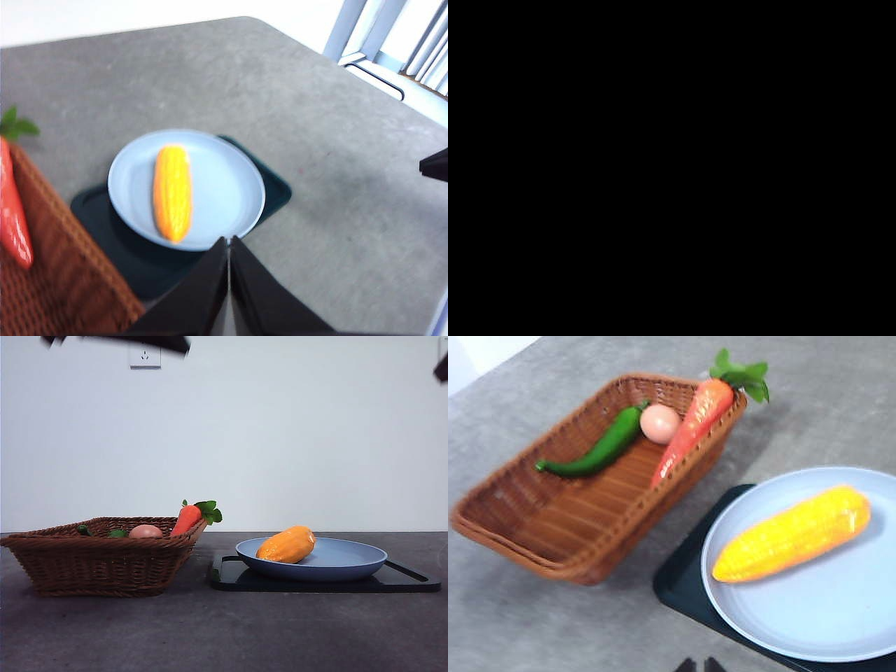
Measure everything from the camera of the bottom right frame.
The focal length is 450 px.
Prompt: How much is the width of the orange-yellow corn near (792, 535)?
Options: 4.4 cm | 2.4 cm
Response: 4.4 cm

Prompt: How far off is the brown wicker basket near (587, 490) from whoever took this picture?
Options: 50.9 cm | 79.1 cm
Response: 50.9 cm

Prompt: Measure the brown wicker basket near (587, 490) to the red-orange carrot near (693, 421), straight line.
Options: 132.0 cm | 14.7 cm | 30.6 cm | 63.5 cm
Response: 14.7 cm

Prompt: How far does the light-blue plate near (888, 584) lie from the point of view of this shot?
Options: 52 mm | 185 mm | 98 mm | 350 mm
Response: 350 mm

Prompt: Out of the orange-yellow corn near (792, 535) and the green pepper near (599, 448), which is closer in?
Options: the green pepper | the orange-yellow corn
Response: the orange-yellow corn

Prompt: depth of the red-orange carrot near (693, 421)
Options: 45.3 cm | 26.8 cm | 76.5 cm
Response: 45.3 cm

